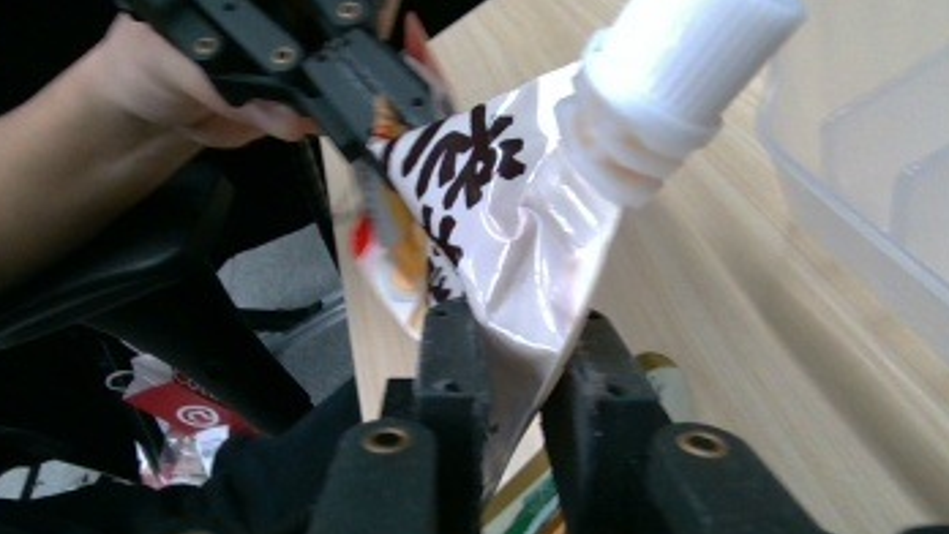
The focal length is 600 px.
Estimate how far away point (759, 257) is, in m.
0.215
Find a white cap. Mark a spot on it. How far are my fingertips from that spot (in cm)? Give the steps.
Where the fingertips would meet: pixel (499, 337), depth ≈ 11.2 cm
White cap: pixel (699, 28), depth ≈ 6.9 cm
Forward = object depth - fingertip depth = 6.9 - 11.2 = -4.3 cm
Right of the fingertips ≈ 2.0 cm
Down from the fingertips ≈ -3.9 cm
Total distance = √(forward² + right² + down²) = √((-4.3)² + 2.0² + (-3.9)²) = 6.1 cm
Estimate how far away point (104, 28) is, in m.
0.928
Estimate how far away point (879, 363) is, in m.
0.177
